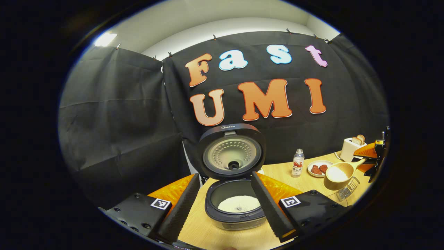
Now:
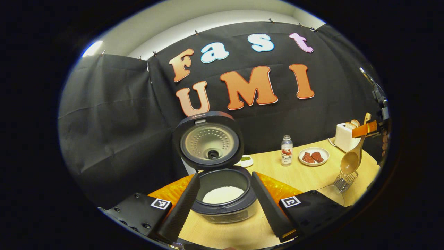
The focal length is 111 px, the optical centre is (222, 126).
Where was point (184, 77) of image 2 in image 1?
[199, 83]
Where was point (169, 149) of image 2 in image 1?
[178, 154]
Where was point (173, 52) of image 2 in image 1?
[189, 55]
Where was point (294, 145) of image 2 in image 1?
[305, 158]
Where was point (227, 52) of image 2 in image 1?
[245, 62]
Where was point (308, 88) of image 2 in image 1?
[321, 103]
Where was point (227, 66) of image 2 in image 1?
[245, 76]
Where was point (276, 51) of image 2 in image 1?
[293, 64]
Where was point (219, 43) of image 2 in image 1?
[238, 51]
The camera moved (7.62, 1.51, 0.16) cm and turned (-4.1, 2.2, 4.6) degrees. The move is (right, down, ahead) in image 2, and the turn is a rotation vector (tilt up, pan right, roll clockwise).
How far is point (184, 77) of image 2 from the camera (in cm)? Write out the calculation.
Match in image 1: (199, 83)
Lens distortion: too large to triangulate
Depth ≈ 86.9 cm
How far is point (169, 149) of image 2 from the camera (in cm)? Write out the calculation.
Match in image 1: (178, 154)
Lens distortion: too large to triangulate
Depth ≈ 100.6 cm
